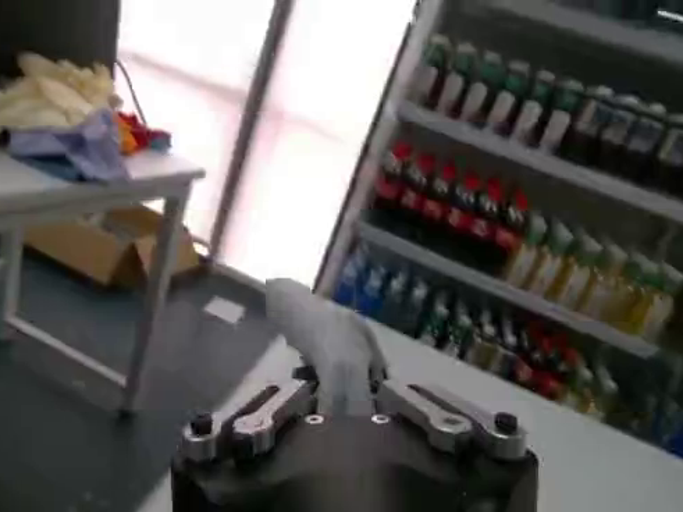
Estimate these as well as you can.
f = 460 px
Operator: How far does the camera sit from point (x=611, y=406)?
Robot: approx. 1.34m
Operator: How far does the camera sit from point (x=347, y=270)?
Robot: approx. 1.45m
Operator: How far does the camera sit from point (x=661, y=42)?
Robot: approx. 1.14m
Operator: How far does the camera sit from point (x=668, y=469)?
Robot: approx. 0.54m
Operator: How far does the camera sit from point (x=202, y=22)?
Robot: approx. 2.02m
Operator: How far does the camera sit from point (x=559, y=103)?
Robot: approx. 1.26m
Operator: What depth does the camera see point (x=607, y=464) at?
Robot: approx. 0.51m
